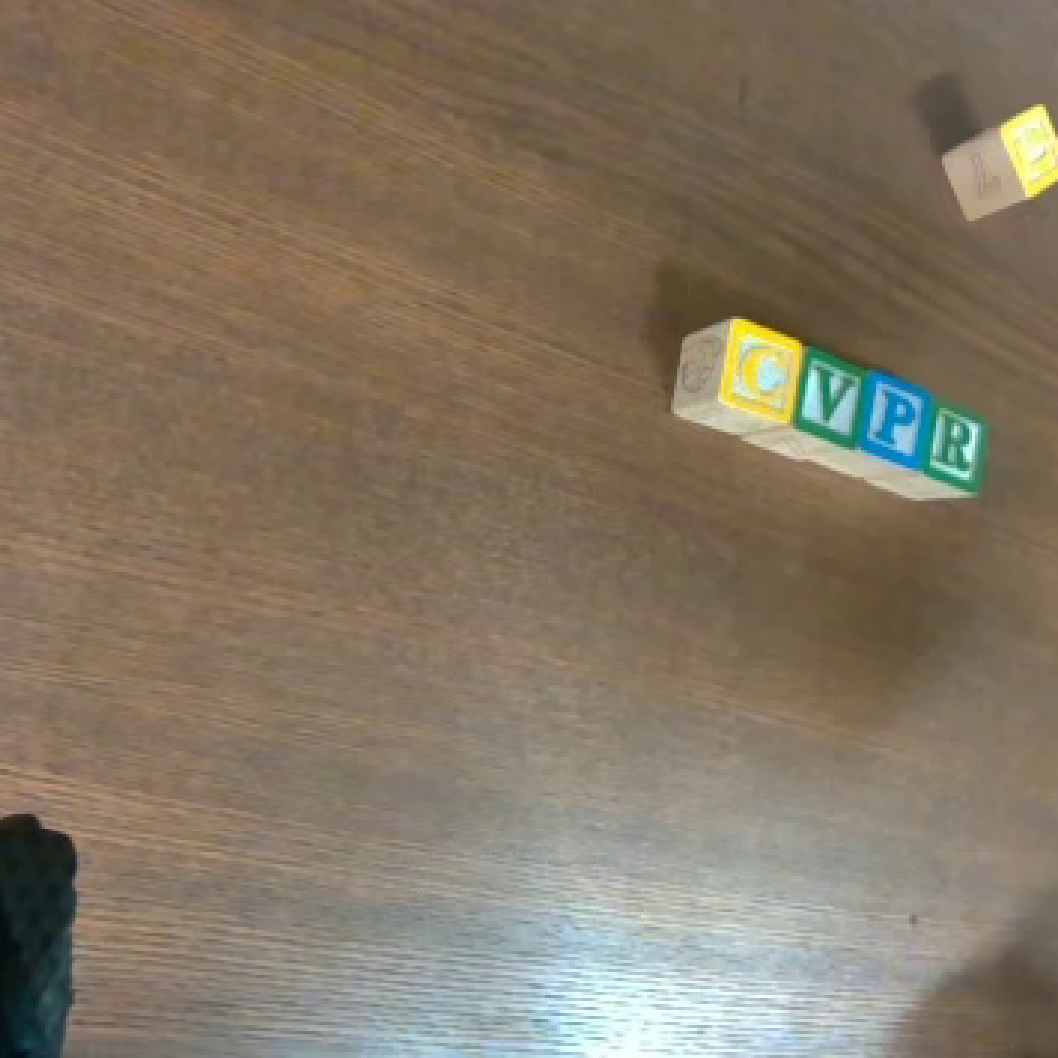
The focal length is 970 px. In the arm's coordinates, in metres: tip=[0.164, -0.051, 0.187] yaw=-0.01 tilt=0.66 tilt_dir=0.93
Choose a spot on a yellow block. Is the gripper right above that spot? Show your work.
Yellow block: at (1029, 135)
Spot straight below the gripper: (251, 678)
Gap right in the picture ≈ 0.292 m
Gap up in the picture ≈ 0.211 m
Picture right, in the arm's axes = (cos(yaw), sin(yaw)) = (cos(-0.01), sin(-0.01)) = (1.000, -0.010)
Picture up, in the arm's axes = (-sin(yaw), cos(yaw)) = (0.010, 1.000)
Move = gap right * picture right + gap up * picture up = 0.292 * (1.000, -0.010) + 0.211 * (0.010, 1.000) = (0.294, 0.208) m
Target = tip + move = (0.164, -0.051) + (0.294, 0.208) = (0.458, 0.157) m
Distance to move = sqrt(0.294^2 + 0.208^2) = 0.360 m
Lined up (within 0.02 m)? 0.360 >= 0.02, so no
